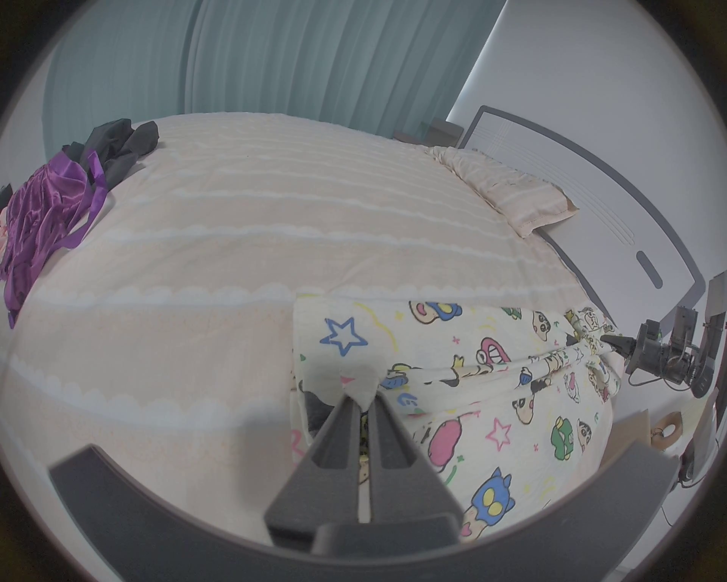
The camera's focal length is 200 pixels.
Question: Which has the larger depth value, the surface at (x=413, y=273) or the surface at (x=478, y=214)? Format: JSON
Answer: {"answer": "surface at (x=478, y=214)"}

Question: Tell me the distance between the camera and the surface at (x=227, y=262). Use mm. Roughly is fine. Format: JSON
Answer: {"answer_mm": 136}

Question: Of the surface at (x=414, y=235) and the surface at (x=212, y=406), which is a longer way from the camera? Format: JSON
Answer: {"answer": "surface at (x=414, y=235)"}

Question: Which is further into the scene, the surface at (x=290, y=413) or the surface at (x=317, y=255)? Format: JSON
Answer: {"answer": "surface at (x=317, y=255)"}

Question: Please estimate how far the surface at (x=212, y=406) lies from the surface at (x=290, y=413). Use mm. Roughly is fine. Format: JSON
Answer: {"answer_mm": 43}

